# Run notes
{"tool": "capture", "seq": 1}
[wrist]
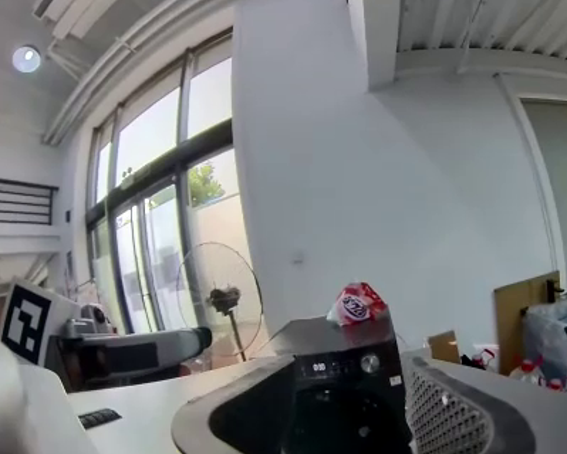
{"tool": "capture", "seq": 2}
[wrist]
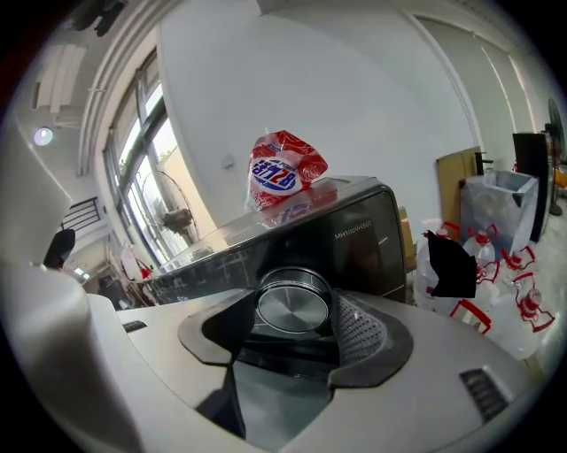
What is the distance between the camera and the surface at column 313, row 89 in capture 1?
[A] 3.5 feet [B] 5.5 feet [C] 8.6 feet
B
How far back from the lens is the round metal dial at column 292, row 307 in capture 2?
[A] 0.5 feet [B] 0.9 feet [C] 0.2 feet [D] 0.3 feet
D
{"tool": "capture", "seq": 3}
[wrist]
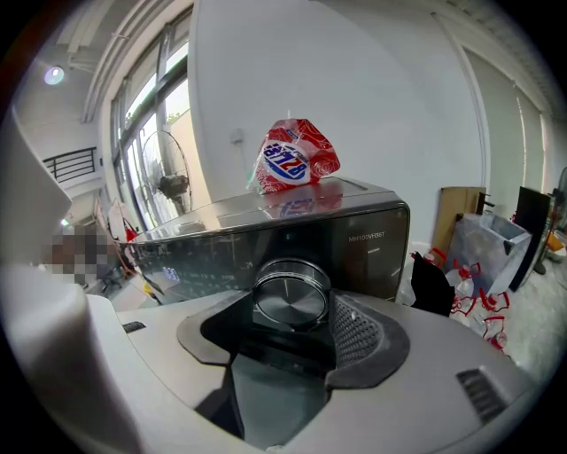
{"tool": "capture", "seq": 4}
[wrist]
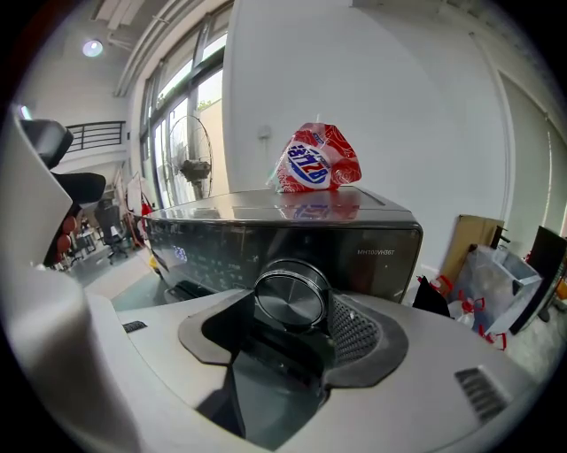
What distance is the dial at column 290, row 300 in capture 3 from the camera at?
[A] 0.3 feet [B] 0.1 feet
A
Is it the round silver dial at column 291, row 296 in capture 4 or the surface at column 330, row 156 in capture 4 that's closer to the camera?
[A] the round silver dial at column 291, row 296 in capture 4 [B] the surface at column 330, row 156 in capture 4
A
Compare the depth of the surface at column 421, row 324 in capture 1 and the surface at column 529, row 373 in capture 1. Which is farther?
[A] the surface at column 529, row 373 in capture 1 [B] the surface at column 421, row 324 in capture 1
B
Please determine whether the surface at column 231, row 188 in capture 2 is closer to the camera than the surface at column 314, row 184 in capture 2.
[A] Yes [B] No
B
